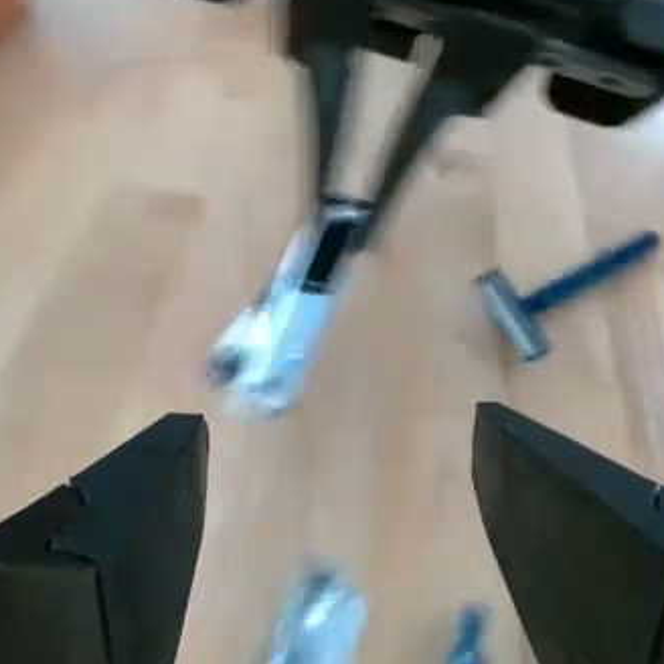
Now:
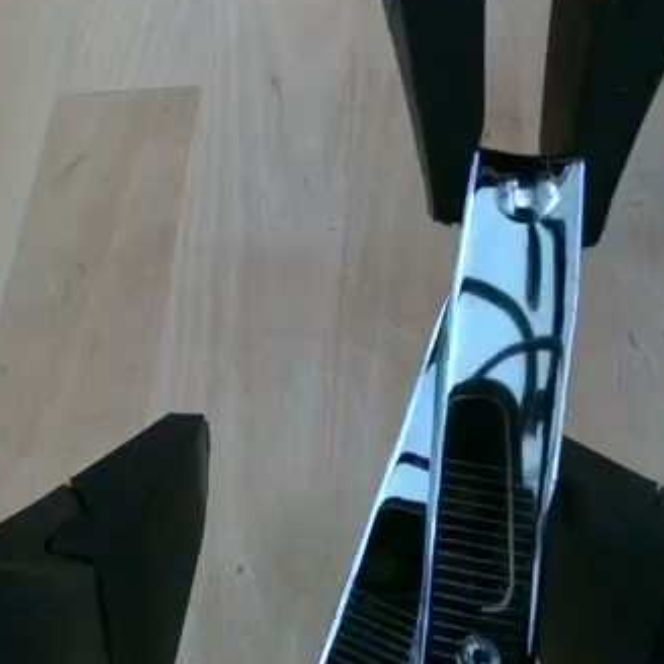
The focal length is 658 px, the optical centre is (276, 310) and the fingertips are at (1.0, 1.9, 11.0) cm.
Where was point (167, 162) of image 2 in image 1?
[171, 242]
